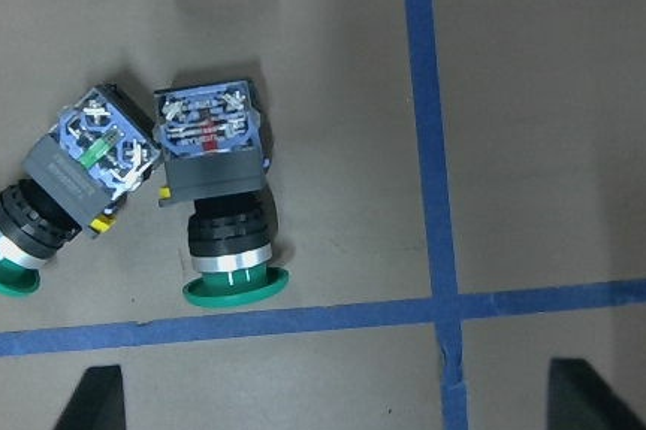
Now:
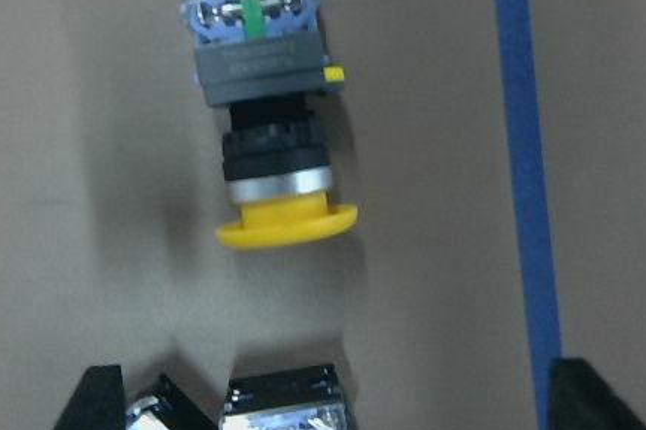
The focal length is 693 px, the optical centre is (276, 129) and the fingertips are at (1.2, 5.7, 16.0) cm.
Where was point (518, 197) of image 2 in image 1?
out of view
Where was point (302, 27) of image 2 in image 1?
out of view
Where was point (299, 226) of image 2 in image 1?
out of view
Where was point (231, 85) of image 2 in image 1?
out of view
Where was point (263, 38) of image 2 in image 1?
out of view
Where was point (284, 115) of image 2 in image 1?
out of view
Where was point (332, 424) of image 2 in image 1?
[239, 99]
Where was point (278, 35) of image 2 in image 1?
out of view
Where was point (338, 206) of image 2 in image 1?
out of view
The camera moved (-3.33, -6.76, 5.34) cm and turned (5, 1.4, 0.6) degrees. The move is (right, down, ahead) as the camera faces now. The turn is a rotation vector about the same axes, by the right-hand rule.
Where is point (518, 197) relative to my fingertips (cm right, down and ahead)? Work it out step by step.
Match in image 1: out of view, so can't triangulate
Estimated depth ~ 20.9 cm
Right of the camera = (x - centre x) * depth / focal length = (518 - 276) * 20.9 / 693 = 7.3 cm
Down from the camera = (y - centre y) * depth / focal length = (197 - 129) * 20.9 / 693 = 2.1 cm
From the fingertips = (right, down, depth) - fingertips = (7.3, 2.1, 20.9) - (1.2, 5.7, 16.0) = (6.1, -3.6, 4.9) cm
Between the fingers? no
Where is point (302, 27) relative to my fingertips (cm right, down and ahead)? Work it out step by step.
Match in image 1: out of view, so can't triangulate
Estimated depth ~ 17.9 cm
Right of the camera = (x - centre x) * depth / focal length = (302 - 276) * 17.9 / 693 = 0.7 cm
Down from the camera = (y - centre y) * depth / focal length = (27 - 129) * 17.9 / 693 = -2.6 cm
From the fingertips = (right, down, depth) - fingertips = (0.7, -2.6, 17.9) - (1.2, 5.7, 16.0) = (-0.5, -8.3, 1.9) cm
Between the fingers? no
